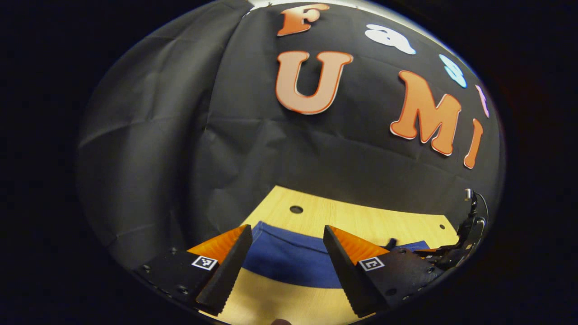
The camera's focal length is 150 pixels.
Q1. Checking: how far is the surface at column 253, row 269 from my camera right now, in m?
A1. 0.284

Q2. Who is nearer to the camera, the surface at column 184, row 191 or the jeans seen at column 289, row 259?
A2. jeans seen at column 289, row 259

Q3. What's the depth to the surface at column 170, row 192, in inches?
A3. 17.1

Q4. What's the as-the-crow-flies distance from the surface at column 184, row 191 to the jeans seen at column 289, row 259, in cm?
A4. 56.6

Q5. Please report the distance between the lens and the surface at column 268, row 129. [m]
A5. 0.667

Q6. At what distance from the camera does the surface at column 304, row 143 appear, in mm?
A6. 644

